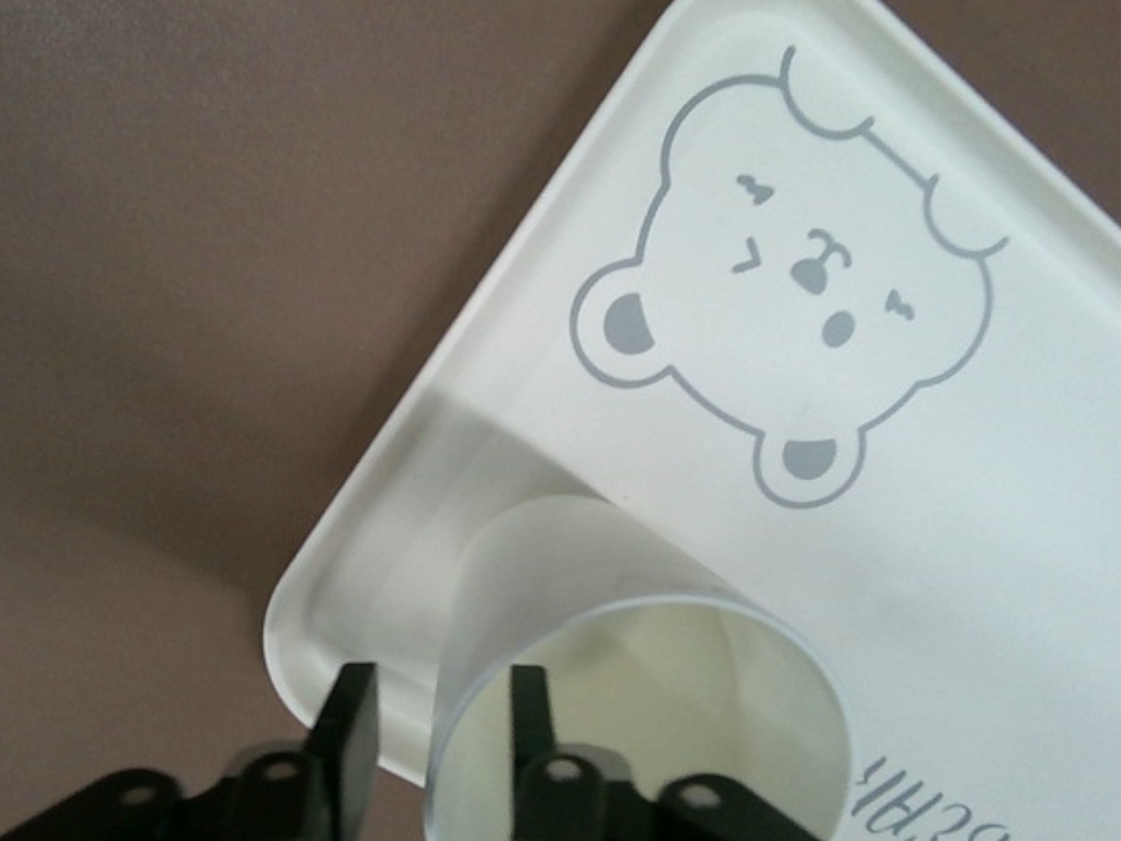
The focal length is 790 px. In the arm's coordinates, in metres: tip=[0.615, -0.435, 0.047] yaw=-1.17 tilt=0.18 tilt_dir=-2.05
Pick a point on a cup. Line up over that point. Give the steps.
Cup: at (648, 656)
Where the gripper would land: (440, 738)
Gap right in the image ~ 0.057 m
Gap up in the image ~ -0.007 m, ignoring height (the point only appears above the landing spot because of the viewpoint)
Image right, in the arm's axes = (cos(yaw), sin(yaw)) = (cos(-1.17), sin(-1.17)) = (0.390, -0.921)
Image up, in the arm's axes = (-sin(yaw), cos(yaw)) = (0.921, 0.390)
Move = gap right * image right + gap up * image up = 0.057 * (0.390, -0.921) + (-0.007) * (0.921, 0.390) = (0.016, -0.055) m
Goal = tip + move = (0.615, -0.435) + (0.016, -0.055) = (0.631, -0.490) m
Length of the move = sqrt(0.016**2 + (-0.055)**2) = 0.057 m
Already lined up (within 0.02 m)? 0.057 >= 0.02, so no
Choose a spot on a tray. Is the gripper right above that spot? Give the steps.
Tray: at (1056, 556)
Where the gripper would land: (440, 738)
Gap right in the image ~ 0.183 m
Gap up in the image ~ 0.008 m
Image right, in the arm's axes = (cos(yaw), sin(yaw)) = (cos(-1.17), sin(-1.17)) = (0.390, -0.921)
Image up, in the arm's axes = (-sin(yaw), cos(yaw)) = (0.921, 0.390)
Move = gap right * image right + gap up * image up = 0.183 * (0.390, -0.921) + 0.008 * (0.921, 0.390) = (0.079, -0.165) m
Goal = tip + move = (0.615, -0.435) + (0.079, -0.165) = (0.694, -0.600) m
Length of the move = sqrt(0.079**2 + (-0.165)**2) = 0.183 m
Lined up (within 0.02 m)? 0.183 >= 0.02, so no
